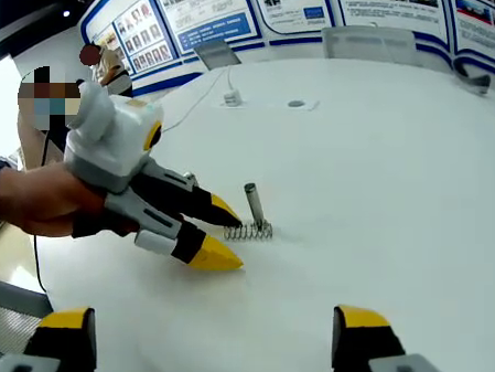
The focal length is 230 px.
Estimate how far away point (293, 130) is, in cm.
38.1
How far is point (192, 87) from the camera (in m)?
0.913
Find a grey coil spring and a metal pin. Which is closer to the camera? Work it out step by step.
Grey coil spring: at (250, 231), depth: about 24.8 cm
Metal pin: at (250, 190), depth: about 21.2 cm
Compare the depths: 21.2 < 24.8
Closer: metal pin
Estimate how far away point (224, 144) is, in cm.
41.8
